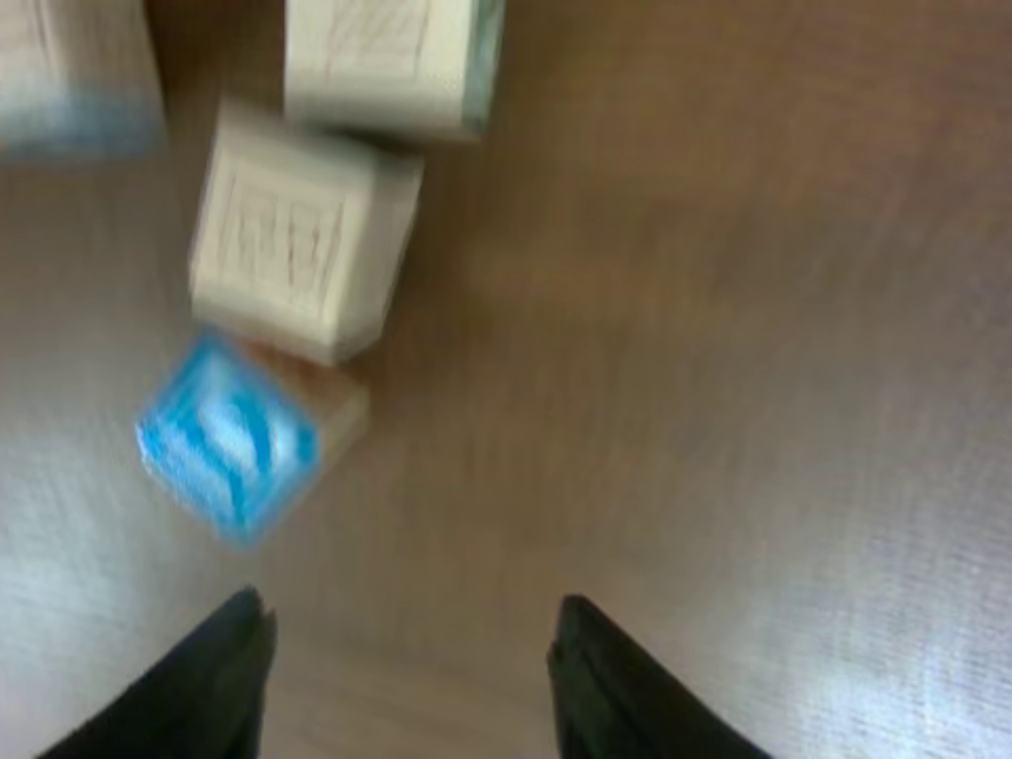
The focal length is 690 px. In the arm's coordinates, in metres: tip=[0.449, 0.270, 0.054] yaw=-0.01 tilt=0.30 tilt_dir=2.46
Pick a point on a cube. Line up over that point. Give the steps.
Cube: pixel (308, 197)
Spot straight below the gripper: (471, 471)
Error right in the image ~ -0.025 m
Error up in the image ~ 0.059 m
Image right, in the arm's axes = (cos(yaw), sin(yaw)) = (cos(-0.01), sin(-0.01)) = (1.000, -0.010)
Image up, in the arm's axes = (-sin(yaw), cos(yaw)) = (0.010, 1.000)
Move = error right * image right + error up * image up = -0.025 * (1.000, -0.010) + 0.059 * (0.010, 1.000) = (-0.024, 0.059) m
New position = tip + move = (0.449, 0.270) + (-0.024, 0.059) = (0.425, 0.329) m
Distance to move = sqrt((-0.024)**2 + 0.059**2) = 0.064 m
Lined up already (within 0.02 m)? 0.064 >= 0.02, so no
